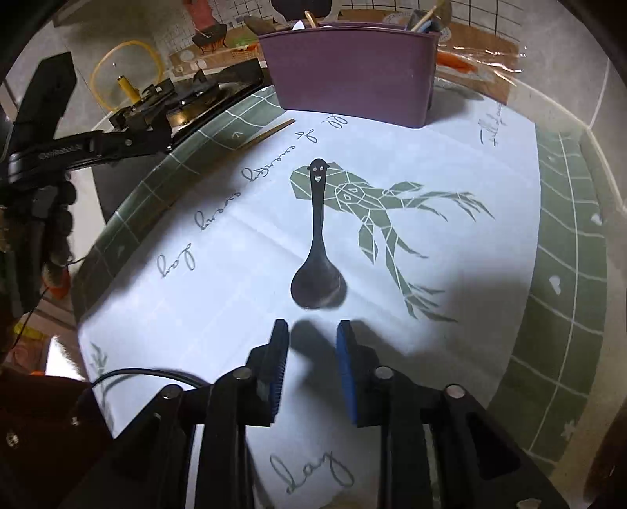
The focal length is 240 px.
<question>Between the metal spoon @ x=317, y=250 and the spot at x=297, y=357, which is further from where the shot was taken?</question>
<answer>The metal spoon @ x=317, y=250</answer>
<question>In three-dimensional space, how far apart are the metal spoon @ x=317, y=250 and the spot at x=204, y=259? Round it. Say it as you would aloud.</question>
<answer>Nine centimetres</answer>
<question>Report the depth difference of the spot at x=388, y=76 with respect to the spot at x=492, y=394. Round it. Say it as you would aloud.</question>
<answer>Seven centimetres</answer>
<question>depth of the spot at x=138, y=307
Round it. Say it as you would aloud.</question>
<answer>Sixteen centimetres</answer>
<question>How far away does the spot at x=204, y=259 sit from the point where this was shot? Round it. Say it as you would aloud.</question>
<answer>Seventeen centimetres</answer>
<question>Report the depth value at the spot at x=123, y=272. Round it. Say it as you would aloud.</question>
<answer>Eighteen centimetres</answer>
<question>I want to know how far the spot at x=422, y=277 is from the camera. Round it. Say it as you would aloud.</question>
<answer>Thirteen centimetres</answer>
